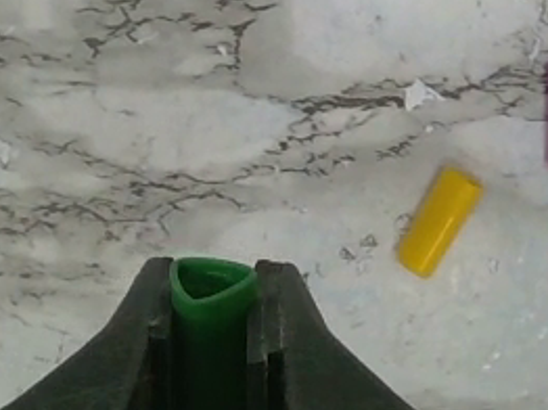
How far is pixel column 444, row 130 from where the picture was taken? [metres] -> 0.233
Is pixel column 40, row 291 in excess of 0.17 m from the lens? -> yep
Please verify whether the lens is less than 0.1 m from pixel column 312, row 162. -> nope
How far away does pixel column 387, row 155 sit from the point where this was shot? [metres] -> 0.236
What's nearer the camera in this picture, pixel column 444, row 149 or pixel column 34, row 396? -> pixel column 34, row 396
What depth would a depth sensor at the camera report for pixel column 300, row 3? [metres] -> 0.226
